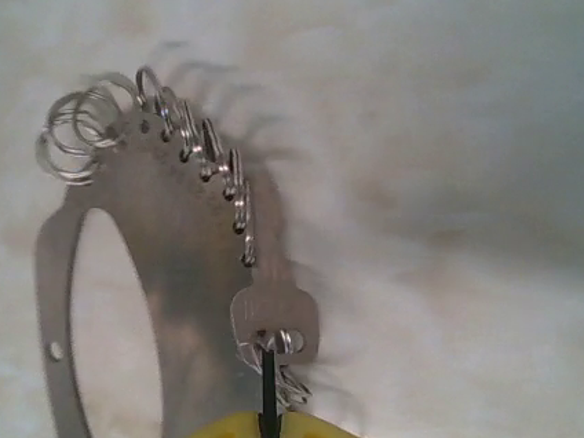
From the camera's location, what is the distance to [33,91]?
0.660ft

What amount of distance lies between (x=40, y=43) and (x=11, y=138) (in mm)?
40

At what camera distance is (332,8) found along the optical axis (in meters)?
0.140

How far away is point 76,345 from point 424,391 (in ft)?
0.446

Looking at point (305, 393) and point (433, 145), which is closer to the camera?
point (433, 145)

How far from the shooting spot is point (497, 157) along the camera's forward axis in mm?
124

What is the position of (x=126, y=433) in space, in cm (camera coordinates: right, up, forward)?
(-6.2, -8.0, 19.7)

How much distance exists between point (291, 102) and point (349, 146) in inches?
0.82

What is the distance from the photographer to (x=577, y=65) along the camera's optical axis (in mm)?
115

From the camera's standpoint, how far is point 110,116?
0.588 feet

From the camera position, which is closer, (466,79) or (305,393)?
(466,79)

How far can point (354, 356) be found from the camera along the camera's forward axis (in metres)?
0.147

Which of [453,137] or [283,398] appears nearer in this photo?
[453,137]

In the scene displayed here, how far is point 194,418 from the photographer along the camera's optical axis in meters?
0.176

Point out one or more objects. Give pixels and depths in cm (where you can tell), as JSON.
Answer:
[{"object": "silvery key", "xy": [272, 314], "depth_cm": 15.0}, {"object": "keyring", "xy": [105, 318]}]

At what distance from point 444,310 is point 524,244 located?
2.5 centimetres

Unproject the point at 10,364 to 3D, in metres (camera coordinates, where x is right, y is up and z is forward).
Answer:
(-0.124, -0.064, 0.230)

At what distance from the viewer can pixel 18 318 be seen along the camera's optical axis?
223 millimetres
